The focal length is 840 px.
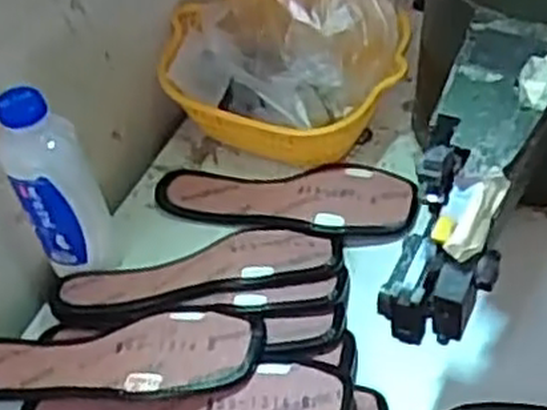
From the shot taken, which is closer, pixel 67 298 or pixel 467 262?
pixel 467 262

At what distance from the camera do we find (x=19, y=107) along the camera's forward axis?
0.603 m

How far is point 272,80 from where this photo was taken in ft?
2.510

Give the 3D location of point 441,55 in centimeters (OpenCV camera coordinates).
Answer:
(14.8, -13.2, 73.0)

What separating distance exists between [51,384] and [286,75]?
341mm

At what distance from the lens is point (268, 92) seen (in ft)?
2.441

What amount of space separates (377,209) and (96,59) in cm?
25.8

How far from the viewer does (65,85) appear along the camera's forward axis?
702 mm

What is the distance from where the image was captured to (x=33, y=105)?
0.605 m

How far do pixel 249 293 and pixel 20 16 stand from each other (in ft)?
0.831

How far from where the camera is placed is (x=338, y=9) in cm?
78.7

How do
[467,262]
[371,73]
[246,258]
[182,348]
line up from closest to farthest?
1. [467,262]
2. [182,348]
3. [246,258]
4. [371,73]

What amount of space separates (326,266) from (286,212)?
7.1 cm

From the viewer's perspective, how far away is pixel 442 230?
1.574ft

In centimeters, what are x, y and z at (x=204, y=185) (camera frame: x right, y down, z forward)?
(-5.7, -1.6, 75.2)

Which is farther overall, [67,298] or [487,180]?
[67,298]

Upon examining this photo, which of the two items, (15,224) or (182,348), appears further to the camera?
(15,224)

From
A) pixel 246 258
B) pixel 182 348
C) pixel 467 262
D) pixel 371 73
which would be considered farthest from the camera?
pixel 371 73

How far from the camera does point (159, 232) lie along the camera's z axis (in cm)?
73.5

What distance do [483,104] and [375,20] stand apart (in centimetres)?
24.4

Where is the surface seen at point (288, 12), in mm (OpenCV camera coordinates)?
(16, -176, 787)

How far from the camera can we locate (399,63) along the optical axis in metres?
0.738

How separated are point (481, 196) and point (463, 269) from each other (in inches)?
1.88
